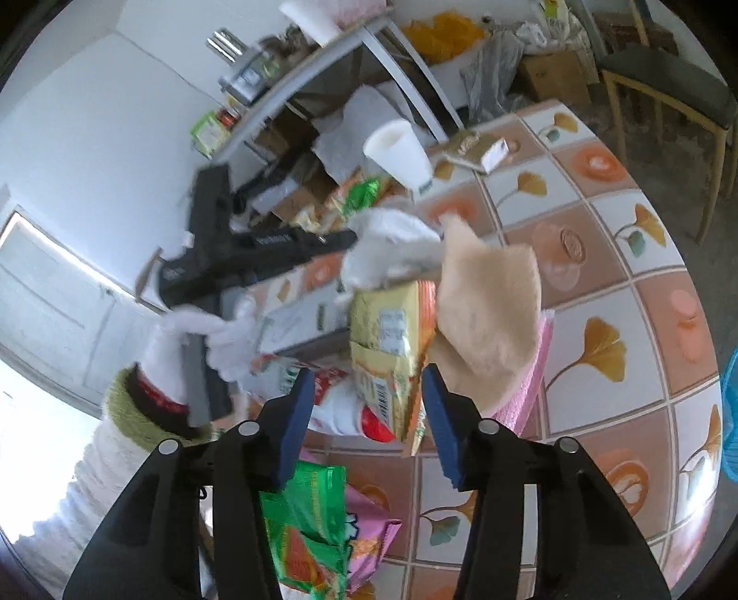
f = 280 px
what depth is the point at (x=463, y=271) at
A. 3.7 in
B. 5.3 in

B

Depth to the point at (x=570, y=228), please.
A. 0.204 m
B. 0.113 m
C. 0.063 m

A

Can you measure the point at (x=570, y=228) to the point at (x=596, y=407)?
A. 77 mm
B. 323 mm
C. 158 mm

C

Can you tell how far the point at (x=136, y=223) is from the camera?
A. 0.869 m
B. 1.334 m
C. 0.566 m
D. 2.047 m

B

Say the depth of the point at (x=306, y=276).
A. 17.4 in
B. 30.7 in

A

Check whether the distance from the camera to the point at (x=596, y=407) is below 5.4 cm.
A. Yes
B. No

B

